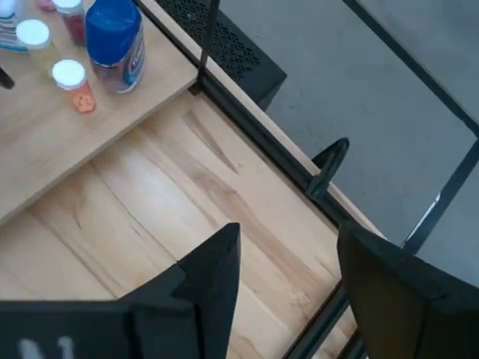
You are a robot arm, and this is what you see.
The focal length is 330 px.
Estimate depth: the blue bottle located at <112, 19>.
28.1cm
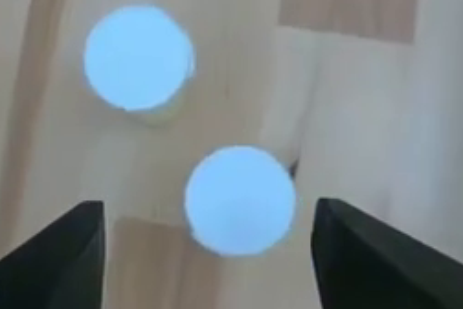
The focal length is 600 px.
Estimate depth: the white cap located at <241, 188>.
14.2cm
